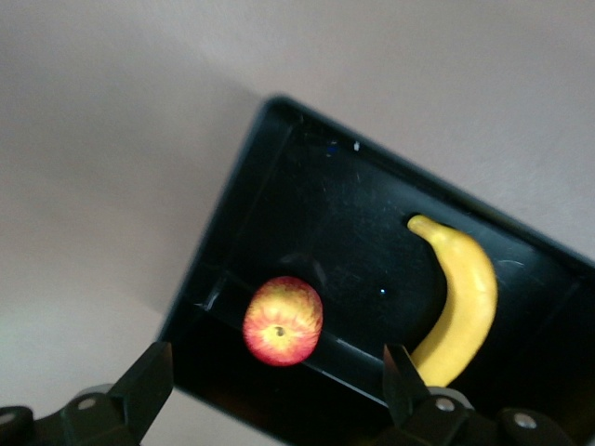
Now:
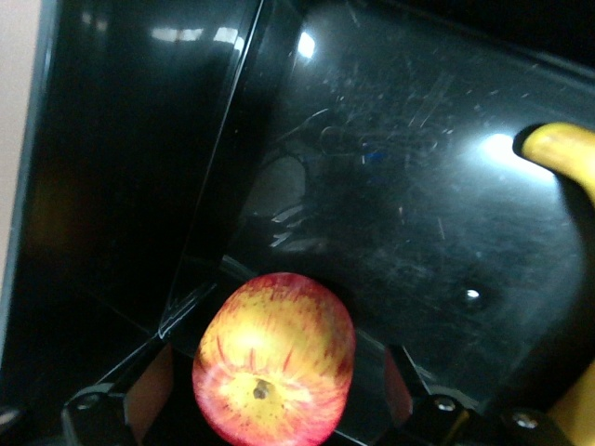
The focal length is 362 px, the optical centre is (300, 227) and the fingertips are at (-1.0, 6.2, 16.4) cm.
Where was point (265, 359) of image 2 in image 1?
[284, 317]
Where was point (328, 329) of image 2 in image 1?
[312, 305]
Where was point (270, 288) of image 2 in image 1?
[283, 284]
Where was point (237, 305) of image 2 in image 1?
[269, 292]
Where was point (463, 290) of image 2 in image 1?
[378, 289]
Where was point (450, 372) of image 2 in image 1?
[369, 330]
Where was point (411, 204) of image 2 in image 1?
[355, 245]
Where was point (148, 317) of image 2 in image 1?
[203, 297]
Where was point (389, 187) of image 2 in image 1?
[344, 235]
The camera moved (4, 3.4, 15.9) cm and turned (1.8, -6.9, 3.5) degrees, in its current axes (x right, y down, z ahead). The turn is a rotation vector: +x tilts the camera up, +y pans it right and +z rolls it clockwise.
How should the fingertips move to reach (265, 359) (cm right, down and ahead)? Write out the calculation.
Same point in image 1: (284, 317)
Lens distortion: small
Without the rotation = (284, 317) rotated by (-1.8, 6.9, -3.5) degrees = (334, 329)
Disparity in x = 334 − 265 = 69 px
Pixels from centre = 334 − 300 = 34 px
Depth = (focal length × move right − pixels from centre × move ahead) ÷ disparity = (362 × 4 − 34 × 15.9) ÷ 69 = (1448 − 540.6) ÷ 69 = 907.4 ÷ 69 = 13.2 cm
Right of the camera = (x − centre x) × depth ÷ focal length = (265 − 300) × 13.2 ÷ 362 = -1.3 cm
Down from the camera = (y − centre y) × depth ÷ focal length = (359 − 227) × 13.2 ÷ 362 = 4.8 cm
Offset = (right, down, depth) − fingertips = (-1.3, 4.8, 13.2) − (-1.0, 6.2, 16.4) = (-0.3, -1.4, -3.2) cm
Would the fingertips close on that exact spot? maybe
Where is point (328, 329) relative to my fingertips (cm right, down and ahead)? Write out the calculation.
Same point in image 1: (312, 305)
Lens distortion: small
Without the rotation = (312, 305) rotated by (-1.8, 6.9, -3.5) degrees = (361, 316)
Disparity in x = 361 − 328 = 33 px
Pixels from centre = 361 − 300 = 61 px
Depth = (focal length × move right − pixels from centre × move ahead) ÷ disparity = (362 × 4 − 61 × 15.9) ÷ 33 = (1448 − 969.9) ÷ 33 = 478.1 ÷ 33 = 14.5 cm
Right of the camera = (x − centre x) × depth ÷ focal length = (328 − 300) × 14.5 ÷ 362 = 1.1 cm
Down from the camera = (y − centre y) × depth ÷ focal length = (329 − 227) × 14.5 ÷ 362 = 4.1 cm
Offset = (right, down, depth) − fingertips = (1.1, 4.1, 14.5) − (-1.0, 6.2, 16.4) = (2.1, -2.1, -1.9) cm
Would the fingertips close on that exact spot? no
